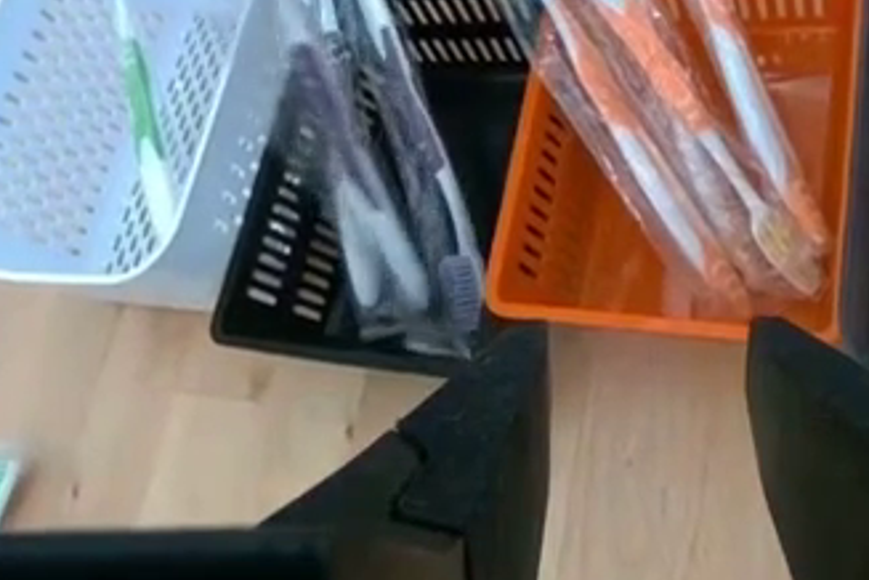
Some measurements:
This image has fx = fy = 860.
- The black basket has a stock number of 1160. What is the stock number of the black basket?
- 1160
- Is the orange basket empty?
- No, there are wrapped toothbrushes in it.
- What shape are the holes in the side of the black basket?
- Narrow, elongated slots
- How far does the wrapped toothbrush near <352, 83> sit to either side of the jaws (millimeters)?
- 93 mm to the left.
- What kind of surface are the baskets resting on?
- A light wooden surface
